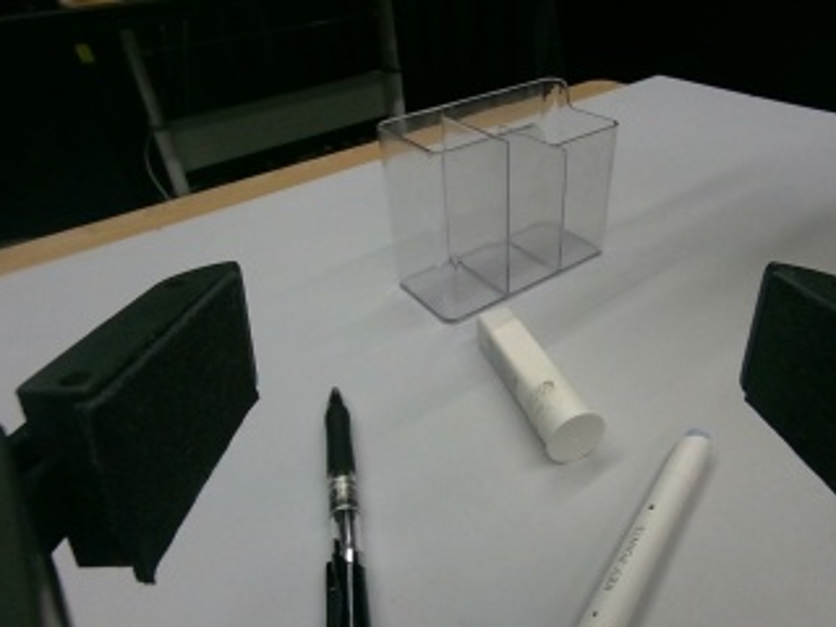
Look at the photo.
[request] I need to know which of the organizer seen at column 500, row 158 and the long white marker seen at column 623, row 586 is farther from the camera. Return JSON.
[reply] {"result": "organizer"}
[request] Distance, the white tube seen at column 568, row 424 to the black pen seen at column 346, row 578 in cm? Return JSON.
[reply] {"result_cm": 10.1}
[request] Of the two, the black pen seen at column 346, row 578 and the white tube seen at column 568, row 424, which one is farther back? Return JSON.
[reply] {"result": "white tube"}
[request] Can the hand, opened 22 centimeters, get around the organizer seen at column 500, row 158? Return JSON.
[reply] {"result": true}
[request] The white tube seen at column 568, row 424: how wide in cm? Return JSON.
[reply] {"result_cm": 2.3}
